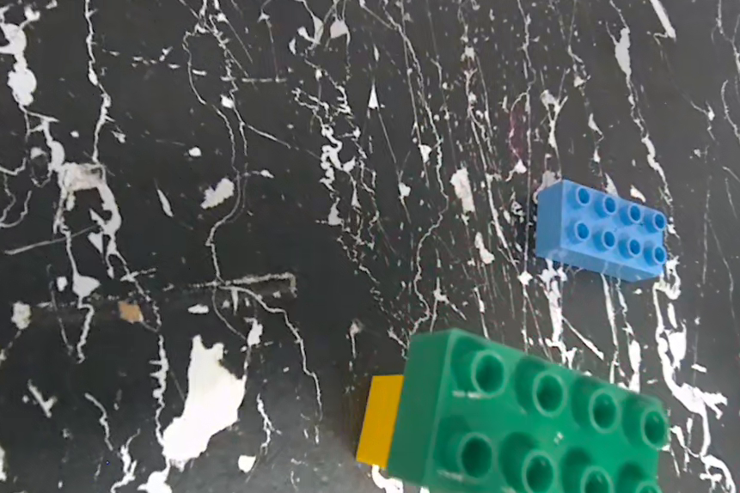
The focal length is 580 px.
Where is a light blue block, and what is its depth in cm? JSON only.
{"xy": [598, 231], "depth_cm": 27.3}
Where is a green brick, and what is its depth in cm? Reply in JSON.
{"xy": [524, 435], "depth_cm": 12.5}
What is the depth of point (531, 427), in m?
0.13
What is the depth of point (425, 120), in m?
0.27
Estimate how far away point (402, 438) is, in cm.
12.7
